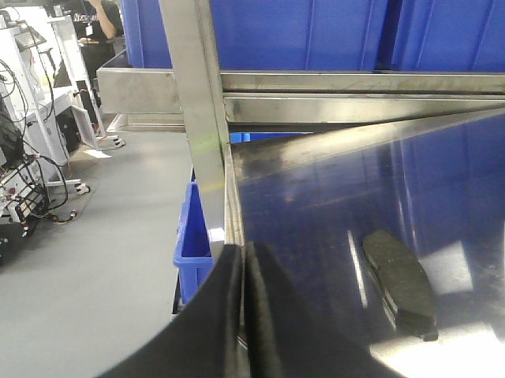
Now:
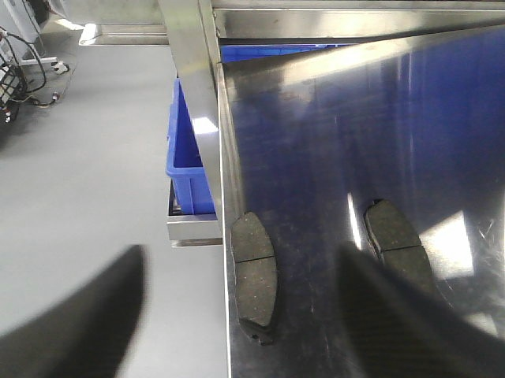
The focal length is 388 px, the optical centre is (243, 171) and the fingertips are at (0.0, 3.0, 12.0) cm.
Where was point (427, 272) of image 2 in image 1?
[425, 283]
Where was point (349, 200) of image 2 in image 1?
[347, 235]
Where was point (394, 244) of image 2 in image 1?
[391, 262]
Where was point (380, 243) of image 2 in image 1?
[377, 262]
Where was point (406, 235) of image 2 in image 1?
[402, 255]
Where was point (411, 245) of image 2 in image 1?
[407, 262]
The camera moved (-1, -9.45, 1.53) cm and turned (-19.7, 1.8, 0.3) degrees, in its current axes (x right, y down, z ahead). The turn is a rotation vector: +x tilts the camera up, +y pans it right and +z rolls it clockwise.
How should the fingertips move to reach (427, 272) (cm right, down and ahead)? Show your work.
Same point in image 1: (425, 283)
Lens distortion: small
Corrected for the turn = (425, 283) rotated by (19.7, -1.8, -0.3) degrees = (404, 145)
Shift in y = 145 − 272 = -127 px
Pixels from centre = 145 − 171 = -26 px
Depth = (focal length × move down − pixels from centre × move ahead) / shift = (388 × (-9.45) − (-26) × 1.53) / (-127) = (-3666.6 − (-39.78)) / (-127) = -3626.82 / (-127) = 28.6 cm
Right of the camera ≈ 13.4 cm
Down from the camera ≈ 7.4 cm
Offset = (right, down, depth) − fingertips = (13.4, 7.4, 28.6) − (0.0, 3.0, 12.0) = (13.4, 4.4, 16.6) cm
Between the fingers? no
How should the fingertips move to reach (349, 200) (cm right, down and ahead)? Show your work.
Same point in image 1: (347, 235)
Lens distortion: small
Corrected for the turn = (347, 235) rotated by (19.7, -1.8, -0.3) degrees = (334, 100)
Shift in y = 100 − 200 = -100 px
Pixels from centre = 100 − 171 = -71 px
Depth = (focal length × move down − pixels from centre × move ahead) / shift = (388 × (-9.45) − (-71) × 1.53) / (-100) = (-3666.6 − (-108.63)) / (-100) = -3557.97 / (-100) = 35.6 cm
Right of the camera = (x − centre x) × depth / focal length = (349 − 243) × 35.6 / 388 = 9.7 cm
Down from the camera = (y − centre y) × depth / focal length = (200 − 171) × 35.6 / 388 = 2.7 cm
Offset = (right, down, depth) − fingertips = (9.7, 2.7, 35.6) − (0.0, 3.0, 12.0) = (9.7, -0.3, 23.6) cm
Between the fingers? no
